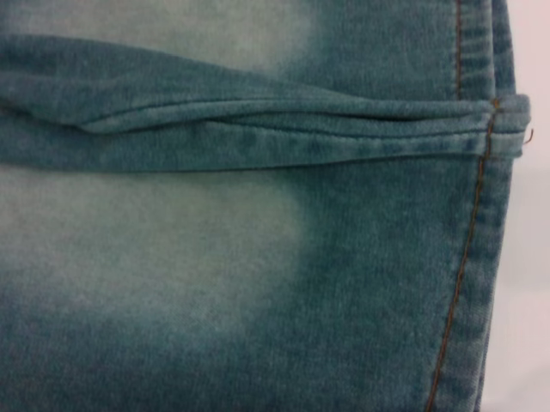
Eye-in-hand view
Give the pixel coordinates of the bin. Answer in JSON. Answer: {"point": null}
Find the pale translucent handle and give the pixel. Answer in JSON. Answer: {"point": null}
